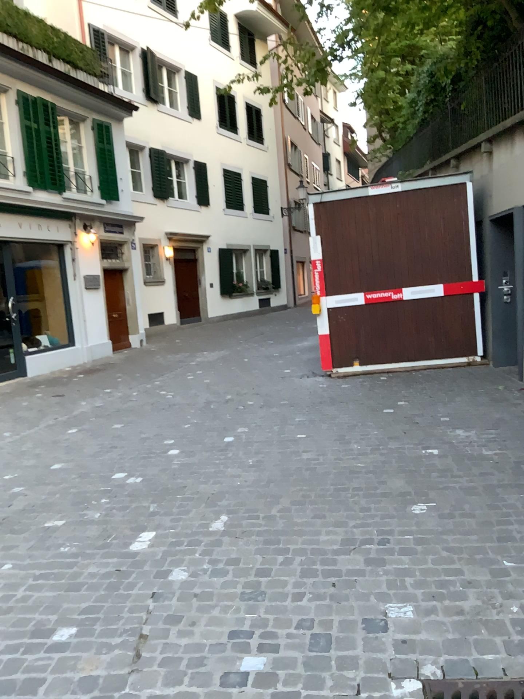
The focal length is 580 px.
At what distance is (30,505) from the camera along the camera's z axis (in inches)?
157

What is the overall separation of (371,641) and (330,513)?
3.92 feet

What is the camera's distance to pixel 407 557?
2.75m

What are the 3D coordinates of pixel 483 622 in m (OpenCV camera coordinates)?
(0.85, 1.07, 2.23)

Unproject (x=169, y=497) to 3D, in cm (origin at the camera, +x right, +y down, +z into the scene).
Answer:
(-61, 104, 389)

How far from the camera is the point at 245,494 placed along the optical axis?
381cm

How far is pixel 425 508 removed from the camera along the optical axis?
129 inches

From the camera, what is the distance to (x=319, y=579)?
2617mm

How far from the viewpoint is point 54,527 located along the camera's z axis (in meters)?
3.56

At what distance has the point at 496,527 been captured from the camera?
297 cm

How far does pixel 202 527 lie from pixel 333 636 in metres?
1.27

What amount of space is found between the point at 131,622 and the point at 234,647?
49 centimetres

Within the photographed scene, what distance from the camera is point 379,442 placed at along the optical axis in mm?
4684

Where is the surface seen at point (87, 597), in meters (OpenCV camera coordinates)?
(-0.79, 1.16, 2.64)

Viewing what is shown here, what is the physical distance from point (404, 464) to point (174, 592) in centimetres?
205

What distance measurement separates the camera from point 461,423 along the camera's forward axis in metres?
4.90
